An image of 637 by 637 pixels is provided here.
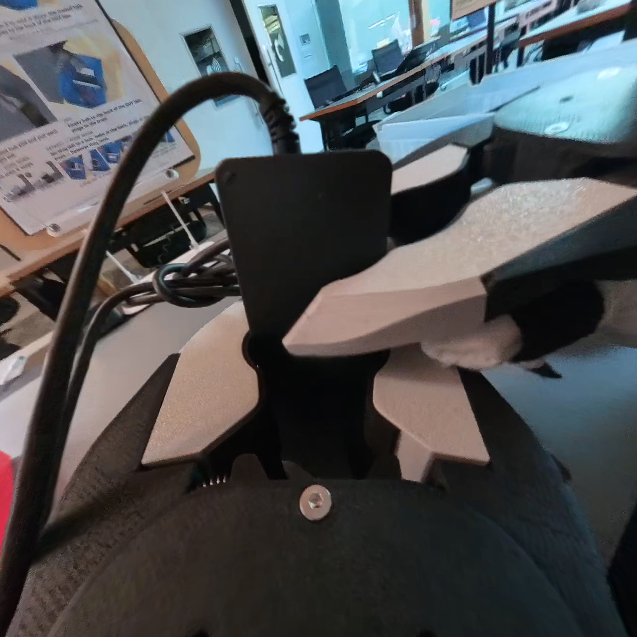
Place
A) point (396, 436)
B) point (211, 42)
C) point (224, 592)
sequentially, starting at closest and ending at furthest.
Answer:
1. point (224, 592)
2. point (396, 436)
3. point (211, 42)

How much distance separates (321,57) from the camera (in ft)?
15.188

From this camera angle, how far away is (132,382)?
1.059 feet

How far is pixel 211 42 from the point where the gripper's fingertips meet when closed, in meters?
5.398

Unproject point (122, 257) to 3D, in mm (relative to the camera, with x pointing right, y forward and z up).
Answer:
(-2760, 3765, 862)

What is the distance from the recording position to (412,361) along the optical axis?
3.38 inches

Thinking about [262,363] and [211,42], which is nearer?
[262,363]

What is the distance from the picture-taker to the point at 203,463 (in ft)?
0.200

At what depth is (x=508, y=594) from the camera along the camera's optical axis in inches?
1.55

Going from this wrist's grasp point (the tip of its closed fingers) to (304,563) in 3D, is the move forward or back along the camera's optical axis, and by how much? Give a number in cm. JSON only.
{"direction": "back", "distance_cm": 10.1}

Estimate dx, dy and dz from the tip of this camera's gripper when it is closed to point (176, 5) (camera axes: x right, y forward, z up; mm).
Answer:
(-1788, 3212, 3924)

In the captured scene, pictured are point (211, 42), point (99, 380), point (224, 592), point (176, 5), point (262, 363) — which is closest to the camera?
point (224, 592)

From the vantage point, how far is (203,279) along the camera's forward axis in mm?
111

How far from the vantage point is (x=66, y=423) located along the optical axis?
7.8cm

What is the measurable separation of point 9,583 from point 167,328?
1.274 feet

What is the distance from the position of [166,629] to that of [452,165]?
0.448ft

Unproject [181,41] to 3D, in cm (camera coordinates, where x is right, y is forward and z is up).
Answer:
(-179.1, 350.6, 363.6)

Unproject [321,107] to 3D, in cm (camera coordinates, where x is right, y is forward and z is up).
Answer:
(3.1, 240.8, 189.7)

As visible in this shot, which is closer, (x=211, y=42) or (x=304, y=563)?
(x=304, y=563)

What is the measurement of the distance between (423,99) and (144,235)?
3004 mm

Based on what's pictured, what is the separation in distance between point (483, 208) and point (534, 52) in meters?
6.369

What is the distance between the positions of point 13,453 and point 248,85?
0.451 m

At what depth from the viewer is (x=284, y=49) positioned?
417.3cm

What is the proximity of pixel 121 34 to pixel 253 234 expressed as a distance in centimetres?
60.3

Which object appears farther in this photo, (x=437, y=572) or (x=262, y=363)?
(x=262, y=363)

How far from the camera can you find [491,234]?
6.7cm

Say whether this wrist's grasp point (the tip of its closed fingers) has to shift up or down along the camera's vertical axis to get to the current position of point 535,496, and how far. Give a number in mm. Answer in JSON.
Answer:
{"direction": "down", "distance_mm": 45}
